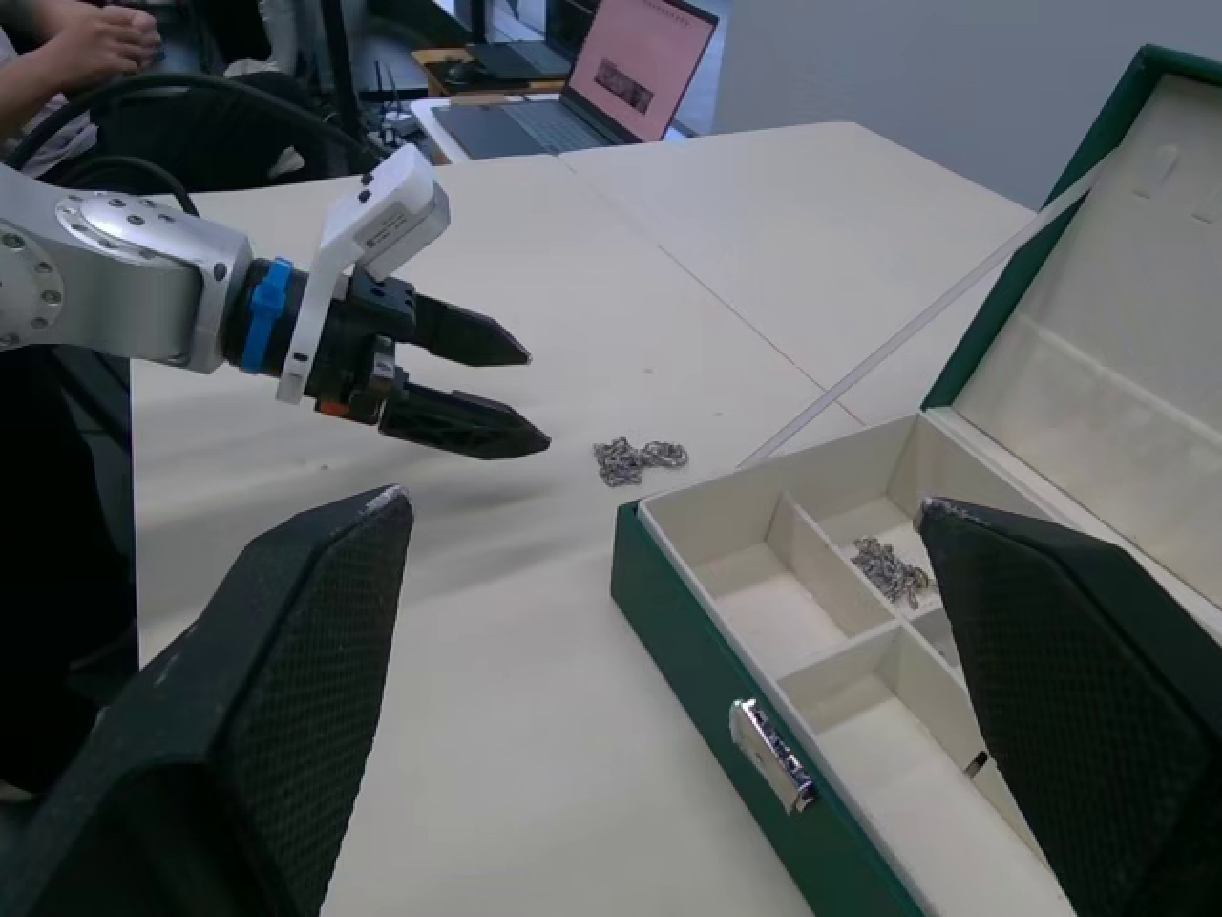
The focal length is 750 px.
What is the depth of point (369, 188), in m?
0.293
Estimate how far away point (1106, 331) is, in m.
0.311
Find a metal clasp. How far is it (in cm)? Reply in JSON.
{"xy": [753, 734], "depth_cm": 23.6}
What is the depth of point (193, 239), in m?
0.289
